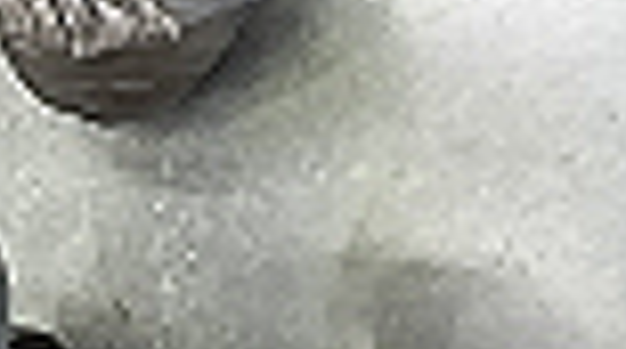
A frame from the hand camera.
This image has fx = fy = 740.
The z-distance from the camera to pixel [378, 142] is 68.5 centimetres.
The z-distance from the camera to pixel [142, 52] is 60.8 centimetres.
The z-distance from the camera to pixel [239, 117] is 75.7 centimetres.
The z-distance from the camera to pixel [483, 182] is 63.9 centimetres.
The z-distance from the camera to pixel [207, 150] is 77.0 centimetres.
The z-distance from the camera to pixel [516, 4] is 64.7 centimetres.
